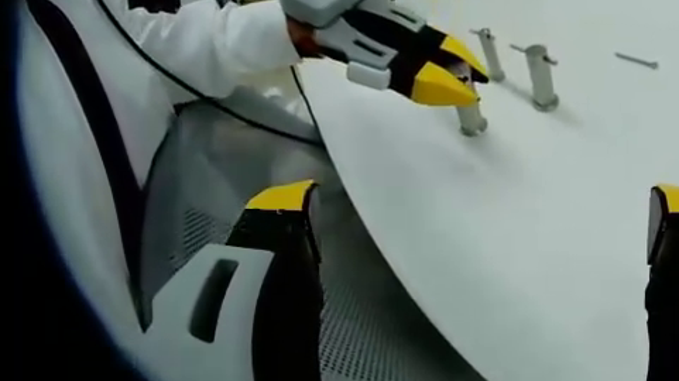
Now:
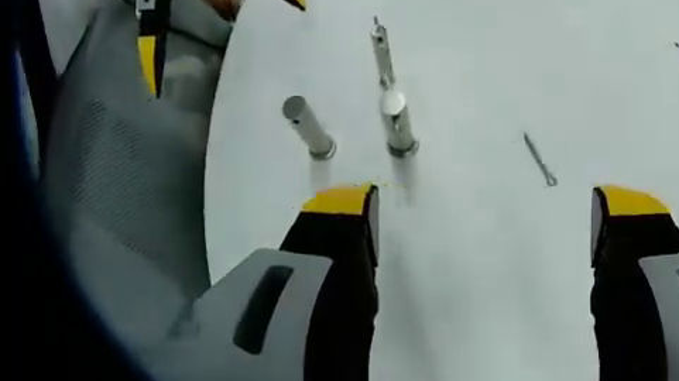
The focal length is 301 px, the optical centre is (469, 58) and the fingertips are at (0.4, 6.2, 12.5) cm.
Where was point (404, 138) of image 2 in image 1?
[547, 96]
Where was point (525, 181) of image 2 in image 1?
[638, 75]
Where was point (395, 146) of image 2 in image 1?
[542, 102]
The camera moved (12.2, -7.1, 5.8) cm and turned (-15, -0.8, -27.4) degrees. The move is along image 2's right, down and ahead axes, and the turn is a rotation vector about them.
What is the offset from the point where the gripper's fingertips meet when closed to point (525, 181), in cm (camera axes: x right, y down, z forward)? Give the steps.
In image 1: (638, 75)
Lens distortion: too large to triangulate
Depth ≈ 22.1 cm
Right of the camera ≈ 4.5 cm
Down from the camera ≈ 9.8 cm
Offset = (right, down, depth) − fingertips = (4.5, 9.8, 22.1) − (0.4, 6.2, 12.5) = (4.1, 3.6, 9.6) cm
Is that point where the fingertips would close? no
